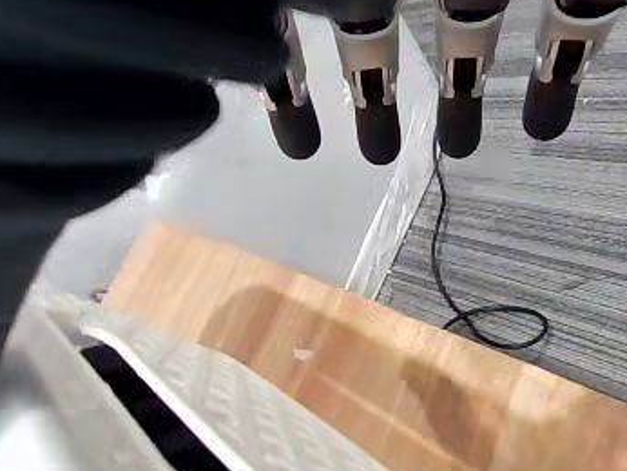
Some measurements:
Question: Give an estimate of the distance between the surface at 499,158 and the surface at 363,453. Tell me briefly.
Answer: About 31.3 inches apart.

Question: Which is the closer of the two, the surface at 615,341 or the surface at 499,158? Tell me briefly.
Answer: The surface at 615,341.

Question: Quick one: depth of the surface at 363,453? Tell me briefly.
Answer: Its depth is about 4.7 inches.

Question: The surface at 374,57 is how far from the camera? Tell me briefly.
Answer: The camera is 5.2 inches from the surface at 374,57.

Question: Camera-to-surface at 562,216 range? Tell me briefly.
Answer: Looks like 29.0 inches.

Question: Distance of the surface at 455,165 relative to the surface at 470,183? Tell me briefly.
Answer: The distance is about 1.9 inches.

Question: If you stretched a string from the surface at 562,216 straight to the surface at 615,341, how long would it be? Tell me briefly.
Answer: I'd say 7.2 inches.

